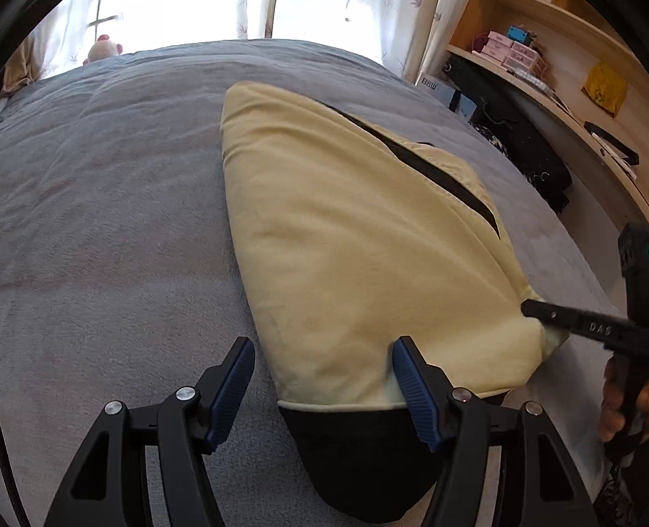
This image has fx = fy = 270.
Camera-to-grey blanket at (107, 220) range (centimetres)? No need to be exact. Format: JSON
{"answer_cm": 15}
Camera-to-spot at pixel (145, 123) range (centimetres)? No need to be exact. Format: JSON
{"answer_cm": 25}
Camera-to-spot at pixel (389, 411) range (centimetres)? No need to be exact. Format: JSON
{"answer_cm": 9}
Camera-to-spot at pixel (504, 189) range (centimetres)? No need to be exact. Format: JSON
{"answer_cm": 41}
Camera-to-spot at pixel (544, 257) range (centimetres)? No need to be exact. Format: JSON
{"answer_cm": 30}
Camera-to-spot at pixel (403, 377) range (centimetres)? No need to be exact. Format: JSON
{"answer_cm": 9}
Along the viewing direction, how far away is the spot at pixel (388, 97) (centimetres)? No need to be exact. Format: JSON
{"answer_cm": 52}
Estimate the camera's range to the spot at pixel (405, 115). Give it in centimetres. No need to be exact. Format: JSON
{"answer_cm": 48}
